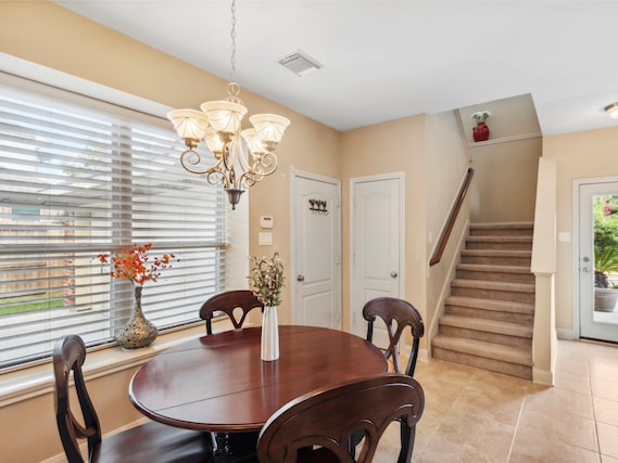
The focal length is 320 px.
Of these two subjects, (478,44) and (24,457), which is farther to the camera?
(478,44)

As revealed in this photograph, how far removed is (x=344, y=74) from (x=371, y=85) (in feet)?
1.05

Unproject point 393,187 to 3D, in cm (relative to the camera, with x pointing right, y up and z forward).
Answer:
(97, 51, 363)

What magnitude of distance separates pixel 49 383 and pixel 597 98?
4747mm

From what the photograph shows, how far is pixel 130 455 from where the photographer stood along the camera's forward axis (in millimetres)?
1308

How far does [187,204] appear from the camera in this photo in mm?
2693

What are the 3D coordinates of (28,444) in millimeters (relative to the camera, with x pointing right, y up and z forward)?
(-1463, -1115, 1757)

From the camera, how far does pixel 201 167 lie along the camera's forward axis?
110 inches

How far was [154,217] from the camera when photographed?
2.49 m

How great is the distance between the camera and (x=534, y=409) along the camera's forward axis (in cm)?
239

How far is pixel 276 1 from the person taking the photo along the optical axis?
179 cm

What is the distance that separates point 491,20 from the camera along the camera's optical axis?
1.91 meters

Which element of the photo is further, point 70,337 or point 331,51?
point 331,51

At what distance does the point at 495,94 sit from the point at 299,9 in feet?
6.82

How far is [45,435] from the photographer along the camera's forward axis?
1.81 meters

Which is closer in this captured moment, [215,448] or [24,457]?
[215,448]

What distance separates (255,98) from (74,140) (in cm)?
146

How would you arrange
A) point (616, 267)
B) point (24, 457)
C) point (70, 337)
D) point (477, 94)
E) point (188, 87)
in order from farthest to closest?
point (616, 267), point (477, 94), point (188, 87), point (24, 457), point (70, 337)

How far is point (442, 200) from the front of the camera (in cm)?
389

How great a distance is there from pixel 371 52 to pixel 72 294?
2.55 meters

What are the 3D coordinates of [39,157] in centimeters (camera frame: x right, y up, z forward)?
(-158, 43, 197)

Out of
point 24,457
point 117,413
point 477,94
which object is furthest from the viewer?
point 477,94

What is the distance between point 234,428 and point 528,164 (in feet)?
18.7
